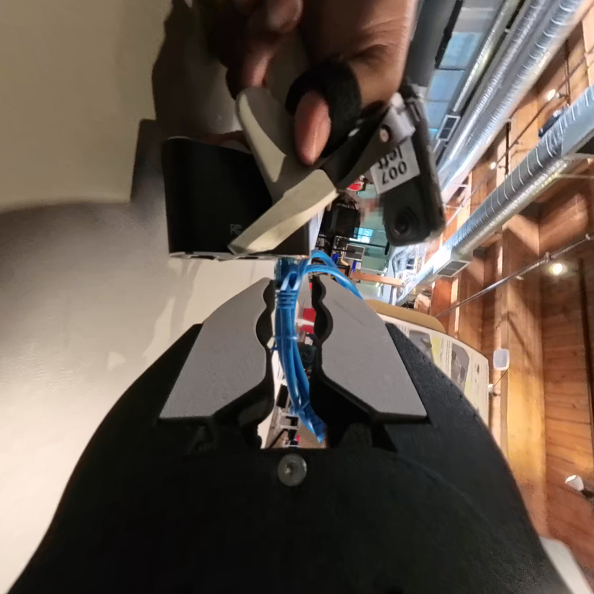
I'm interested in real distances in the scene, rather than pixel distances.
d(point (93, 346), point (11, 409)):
0.03 m
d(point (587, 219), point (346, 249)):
2.74 m
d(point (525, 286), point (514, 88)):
3.05 m
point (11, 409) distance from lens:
0.08 m
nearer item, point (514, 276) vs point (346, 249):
Point (514, 276)
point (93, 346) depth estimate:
0.11 m
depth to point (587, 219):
2.75 m
